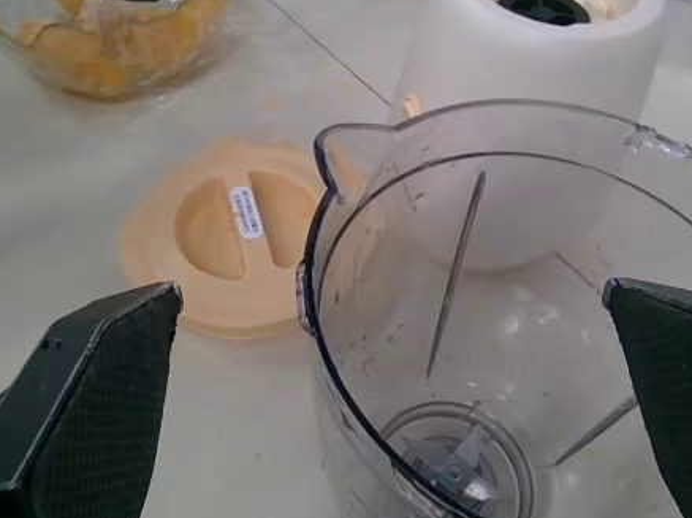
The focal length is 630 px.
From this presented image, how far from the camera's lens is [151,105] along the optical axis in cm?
41.2

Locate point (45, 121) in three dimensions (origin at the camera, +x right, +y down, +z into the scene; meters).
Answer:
(-0.192, -0.088, 0.398)

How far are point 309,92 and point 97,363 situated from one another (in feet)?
1.26

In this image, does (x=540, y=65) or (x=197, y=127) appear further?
(x=197, y=127)

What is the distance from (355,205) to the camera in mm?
164

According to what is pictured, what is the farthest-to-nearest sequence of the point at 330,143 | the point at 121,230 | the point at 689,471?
the point at 121,230 → the point at 330,143 → the point at 689,471

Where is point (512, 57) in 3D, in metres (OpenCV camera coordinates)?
(0.069, -0.083, 0.257)

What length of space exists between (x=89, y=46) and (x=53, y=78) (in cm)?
4.2

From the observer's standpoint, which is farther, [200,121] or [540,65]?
[200,121]

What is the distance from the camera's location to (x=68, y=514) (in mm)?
62

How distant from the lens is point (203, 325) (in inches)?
12.08

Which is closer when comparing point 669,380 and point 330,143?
point 669,380

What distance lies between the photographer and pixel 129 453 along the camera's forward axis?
7.7 cm

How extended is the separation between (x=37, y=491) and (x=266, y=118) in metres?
0.38

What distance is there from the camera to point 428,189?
0.18 m

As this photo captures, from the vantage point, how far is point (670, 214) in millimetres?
168

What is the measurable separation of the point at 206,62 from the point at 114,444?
41.0cm

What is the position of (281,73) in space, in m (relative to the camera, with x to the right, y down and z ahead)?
(-0.045, -0.132, 0.443)

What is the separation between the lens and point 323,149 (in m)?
0.16

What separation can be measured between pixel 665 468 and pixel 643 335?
1.9cm

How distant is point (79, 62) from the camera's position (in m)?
0.39

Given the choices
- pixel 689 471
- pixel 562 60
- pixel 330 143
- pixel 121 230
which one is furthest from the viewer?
pixel 121 230

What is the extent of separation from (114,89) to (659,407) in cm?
39.7
